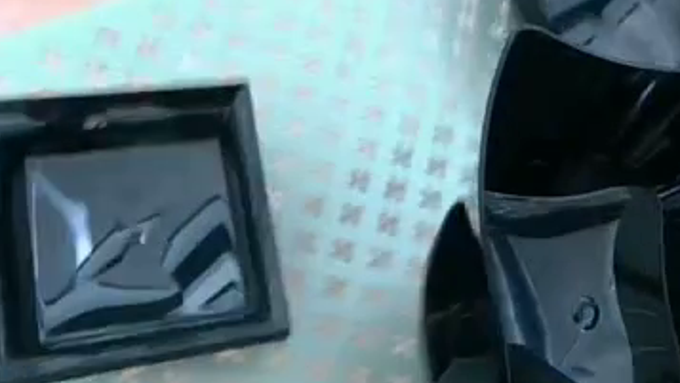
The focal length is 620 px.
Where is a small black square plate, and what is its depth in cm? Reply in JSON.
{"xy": [119, 252], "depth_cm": 14.2}
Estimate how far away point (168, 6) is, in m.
0.186
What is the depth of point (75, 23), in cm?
17.8
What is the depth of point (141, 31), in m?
0.182
